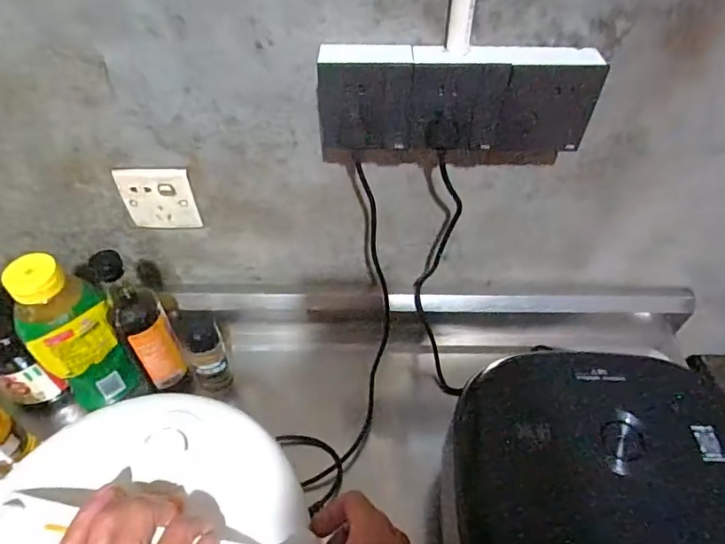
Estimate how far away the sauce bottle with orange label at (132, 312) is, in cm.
61.7
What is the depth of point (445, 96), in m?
0.464
